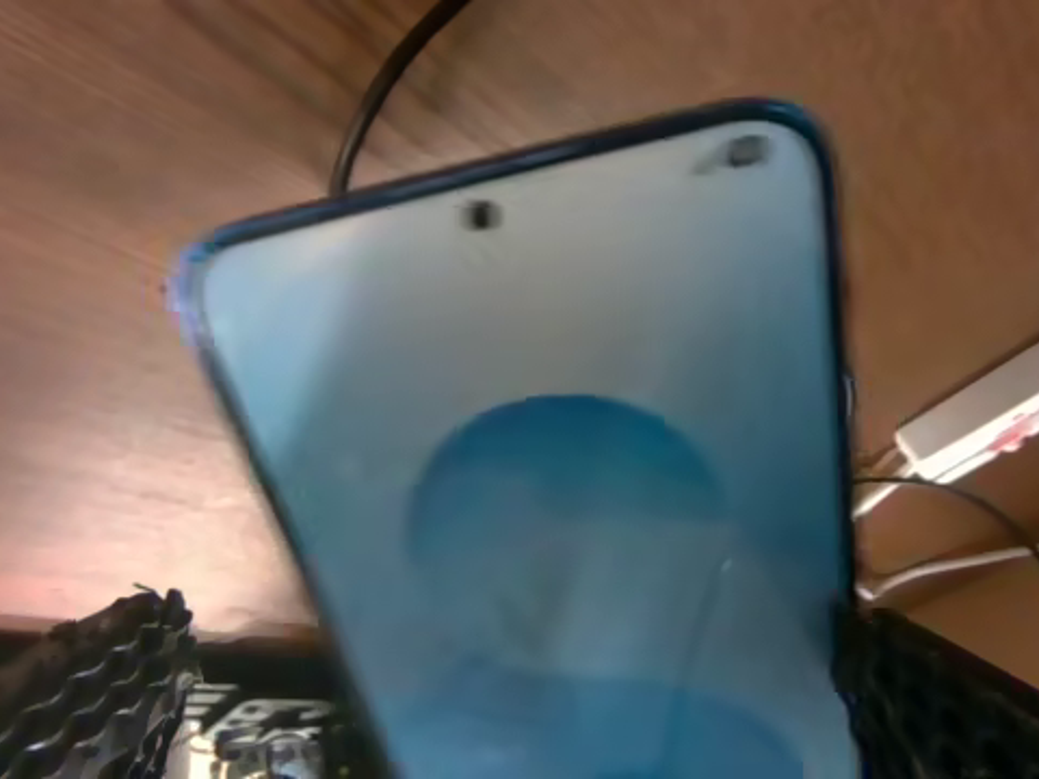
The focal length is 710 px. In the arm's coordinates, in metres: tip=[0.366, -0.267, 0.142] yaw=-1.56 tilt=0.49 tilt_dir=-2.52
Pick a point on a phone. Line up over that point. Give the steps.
Phone: at (548, 433)
Spot straight below the gripper: (500, 577)
Offset right in the image ≈ 0.009 m
Offset up in the image ≈ 0.021 m
Image right, in the arm's axes = (cos(yaw), sin(yaw)) = (cos(-1.56), sin(-1.56)) = (0.011, -1.000)
Image up, in the arm's axes = (-sin(yaw), cos(yaw)) = (1.000, 0.011)
Move = offset right × image right + offset up × image up = 0.009 × (0.011, -1.000) + 0.021 × (1.000, 0.011) = (0.021, -0.009) m
Goal = tip + move = (0.366, -0.267) + (0.021, -0.009) = (0.387, -0.276) m
Distance to move = √(0.021² + (-0.009)²) = 0.023 m
Lined up before the move (within 0.02 m)? 0.023 ≥ 0.02, so no
